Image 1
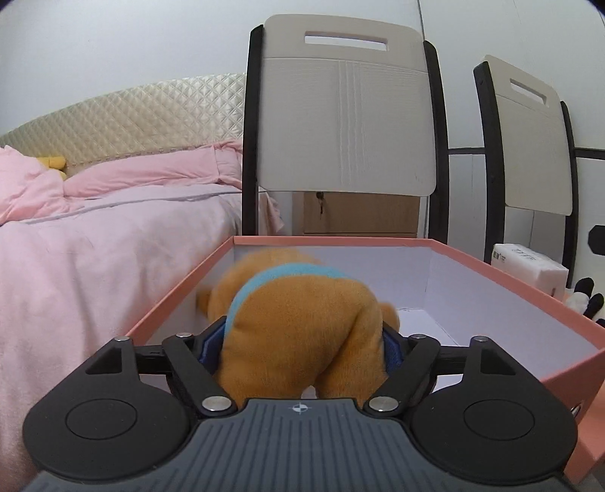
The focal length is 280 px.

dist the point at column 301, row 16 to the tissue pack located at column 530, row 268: 53 centimeters
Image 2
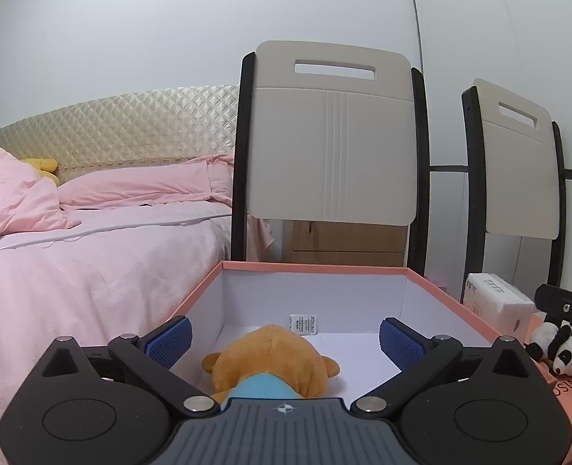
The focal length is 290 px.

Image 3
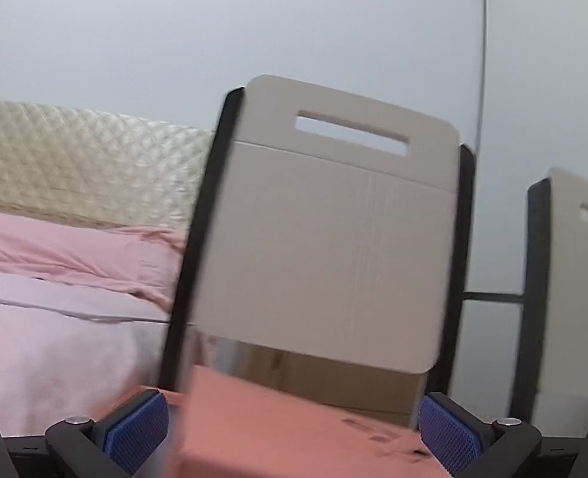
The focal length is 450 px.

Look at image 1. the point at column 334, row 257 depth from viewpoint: 40 centimeters
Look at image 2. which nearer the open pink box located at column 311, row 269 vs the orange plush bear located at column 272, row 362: The orange plush bear
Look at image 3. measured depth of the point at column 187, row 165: 127 centimeters
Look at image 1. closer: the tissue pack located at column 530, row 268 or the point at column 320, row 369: The point at column 320, row 369
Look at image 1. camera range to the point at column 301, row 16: 37 centimeters
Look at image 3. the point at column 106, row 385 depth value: 34 centimeters
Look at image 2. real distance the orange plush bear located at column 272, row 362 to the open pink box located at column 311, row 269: 21 centimeters
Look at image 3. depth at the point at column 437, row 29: 156 centimeters
